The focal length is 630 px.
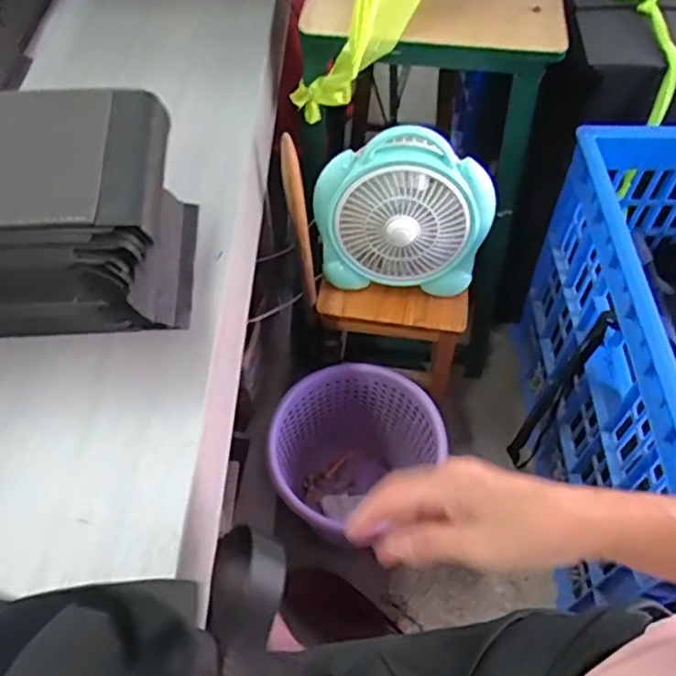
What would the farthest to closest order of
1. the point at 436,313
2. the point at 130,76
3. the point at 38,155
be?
the point at 436,313, the point at 130,76, the point at 38,155

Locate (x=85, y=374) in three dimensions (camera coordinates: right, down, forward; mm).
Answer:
(-206, 29, 512)

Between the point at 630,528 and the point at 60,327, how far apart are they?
445 mm

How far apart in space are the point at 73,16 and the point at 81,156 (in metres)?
0.461

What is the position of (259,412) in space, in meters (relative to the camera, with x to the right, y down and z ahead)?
(-0.133, 0.127, 1.069)

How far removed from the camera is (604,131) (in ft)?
2.944

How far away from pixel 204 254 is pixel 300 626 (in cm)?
72.7

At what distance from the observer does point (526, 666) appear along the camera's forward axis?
0.453 m

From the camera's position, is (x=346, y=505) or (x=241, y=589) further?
(x=346, y=505)

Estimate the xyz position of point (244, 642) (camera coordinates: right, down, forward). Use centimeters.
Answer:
(-5.1, 16.5, 33.9)

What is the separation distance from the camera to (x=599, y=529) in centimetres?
36.1

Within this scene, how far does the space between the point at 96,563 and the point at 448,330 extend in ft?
2.029

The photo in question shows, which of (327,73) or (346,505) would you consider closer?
(327,73)

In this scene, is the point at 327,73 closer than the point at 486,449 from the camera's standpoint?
Yes

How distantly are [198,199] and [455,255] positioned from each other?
0.402 m

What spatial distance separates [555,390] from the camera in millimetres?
1040

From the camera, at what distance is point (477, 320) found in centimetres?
133.3

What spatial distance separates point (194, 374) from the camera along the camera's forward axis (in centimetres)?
51.1

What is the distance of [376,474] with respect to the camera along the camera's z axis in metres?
1.203

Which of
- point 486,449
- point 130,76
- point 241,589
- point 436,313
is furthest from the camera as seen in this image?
point 486,449

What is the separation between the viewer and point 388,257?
89.7cm

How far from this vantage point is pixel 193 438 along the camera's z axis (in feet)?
1.591

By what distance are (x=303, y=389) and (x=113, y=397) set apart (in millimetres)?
555
